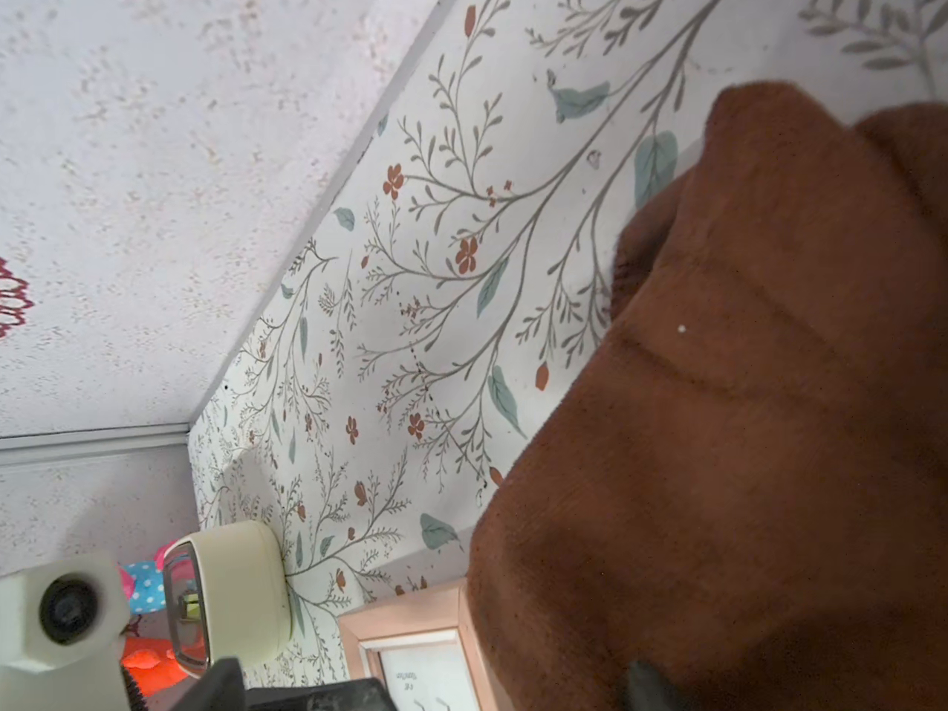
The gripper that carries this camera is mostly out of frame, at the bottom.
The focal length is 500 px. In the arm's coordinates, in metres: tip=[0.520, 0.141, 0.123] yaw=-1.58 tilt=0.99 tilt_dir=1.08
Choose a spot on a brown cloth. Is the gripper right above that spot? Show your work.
Brown cloth: pixel (822, 499)
Where the gripper would land: (508, 659)
Offset right in the picture: about 0.040 m
Offset up in the picture: about 0.033 m
Picture right, in the arm's axes = (cos(yaw), sin(yaw)) = (cos(-1.58), sin(-1.58)) = (-0.009, -1.000)
Picture up, in the arm's axes = (-sin(yaw), cos(yaw)) = (1.000, -0.009)
Move = offset right * picture right + offset up * picture up = 0.040 * (-0.009, -1.000) + 0.033 * (1.000, -0.009) = (0.033, -0.040) m
New position = tip + move = (0.520, 0.141) + (0.033, -0.040) = (0.553, 0.101) m
Distance to move = sqrt(0.033^2 + (-0.040)^2) = 0.052 m
Lined up (within 0.02 m)? 0.052 >= 0.02, so no
